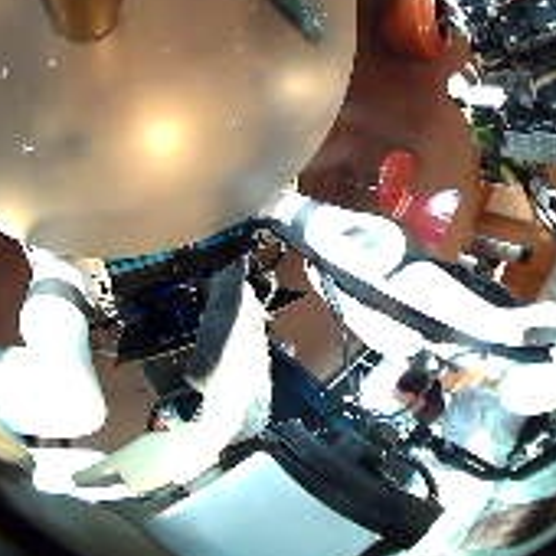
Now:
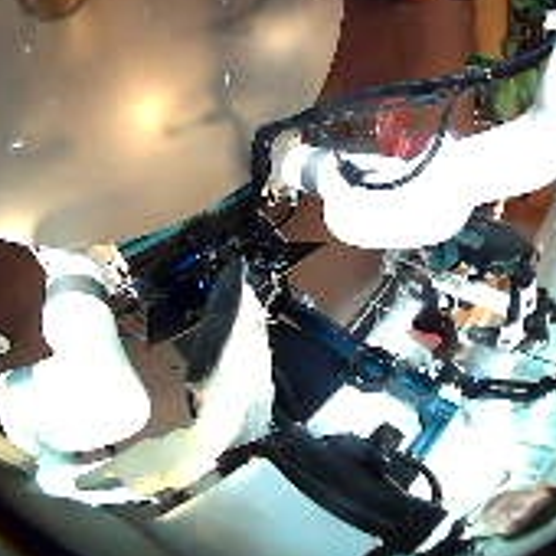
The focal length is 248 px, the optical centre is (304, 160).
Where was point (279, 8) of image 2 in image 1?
[293, 62]
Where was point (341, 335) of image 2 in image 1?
[318, 389]
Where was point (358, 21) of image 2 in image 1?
[369, 74]
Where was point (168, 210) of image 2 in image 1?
[162, 232]
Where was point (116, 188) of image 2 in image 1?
[113, 204]
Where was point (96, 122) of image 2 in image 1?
[106, 141]
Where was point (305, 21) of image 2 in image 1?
[316, 77]
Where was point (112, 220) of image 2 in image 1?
[104, 234]
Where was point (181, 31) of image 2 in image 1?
[198, 70]
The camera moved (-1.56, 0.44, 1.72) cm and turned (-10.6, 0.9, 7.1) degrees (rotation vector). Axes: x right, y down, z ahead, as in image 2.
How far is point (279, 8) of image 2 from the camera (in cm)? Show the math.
In image 1: (293, 62)
Lens distortion: too large to triangulate
Depth ~ 41.2 cm
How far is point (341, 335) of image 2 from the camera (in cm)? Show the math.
In image 1: (318, 389)
Lens distortion: too large to triangulate
Depth ~ 64.0 cm
